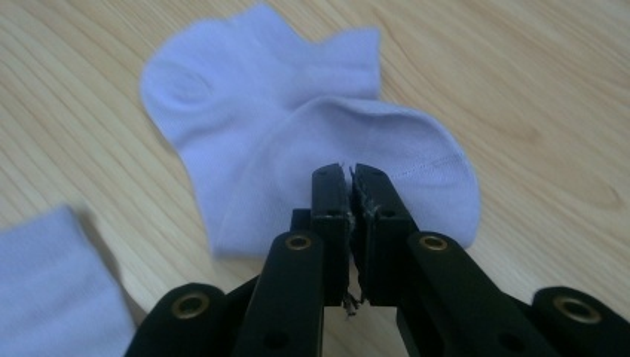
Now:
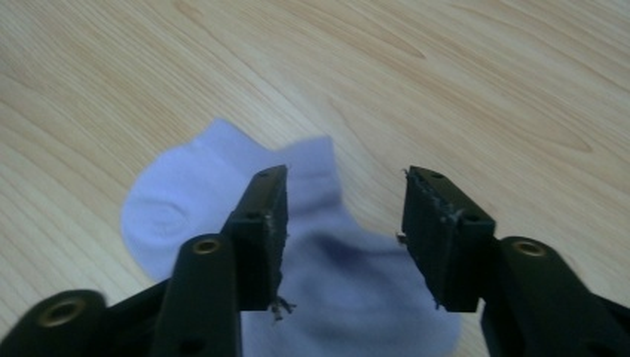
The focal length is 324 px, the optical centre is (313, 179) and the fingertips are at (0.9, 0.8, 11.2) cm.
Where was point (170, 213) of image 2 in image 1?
[194, 81]
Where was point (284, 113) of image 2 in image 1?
[325, 16]
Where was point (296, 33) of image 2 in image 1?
out of view
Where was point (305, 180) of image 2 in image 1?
[343, 70]
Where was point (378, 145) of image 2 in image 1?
[421, 58]
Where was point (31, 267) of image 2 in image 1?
[46, 133]
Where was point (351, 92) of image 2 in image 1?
[397, 5]
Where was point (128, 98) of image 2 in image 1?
out of view
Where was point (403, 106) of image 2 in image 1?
[451, 26]
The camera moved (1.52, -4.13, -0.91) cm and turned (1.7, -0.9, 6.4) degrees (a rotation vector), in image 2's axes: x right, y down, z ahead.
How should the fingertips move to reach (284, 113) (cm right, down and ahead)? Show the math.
In image 1: (325, 16)
Lens distortion: small
Corrected for the turn = (325, 16) rotated by (-1.7, 0.9, -6.4) degrees = (312, 27)
Parallax in y = 27 - 113 = -86 px
Pixels from centre = 27 - 179 = -152 px
Depth = (focal length * move down - pixels from centre * move ahead) / parallax = (324 * (-4.13) - (-152) * (-0.91)) / (-86) = (-1338.12 - 138.32) / (-86) = -1476.44 / (-86) = 17.2 cm
Right of the camera = (x - centre x) * depth / focal length = (284 - 313) * 17.2 / 324 = -1.5 cm
Down from the camera = (y - centre y) * depth / focal length = (113 - 179) * 17.2 / 324 = -3.5 cm
Offset = (right, down, depth) - fingertips = (-1.5, -3.5, 17.2) - (0.9, 0.8, 11.2) = (-2.4, -4.3, 6.0) cm
Would the fingertips close on that exact spot? no
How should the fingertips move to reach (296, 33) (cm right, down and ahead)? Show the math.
In image 1: out of view, so can't triangulate
Depth ~ 19.0 cm
Right of the camera = (x - centre x) * depth / focal length = (296 - 313) * 19.0 / 324 = -1.0 cm
Down from the camera = (y - centre y) * depth / focal length = (33 - 179) * 19.0 / 324 = -8.6 cm
Offset = (right, down, depth) - fingertips = (-1.0, -8.6, 19.0) - (0.9, 0.8, 11.2) = (-1.9, -9.4, 7.8) cm
Would the fingertips close on that exact spot? no
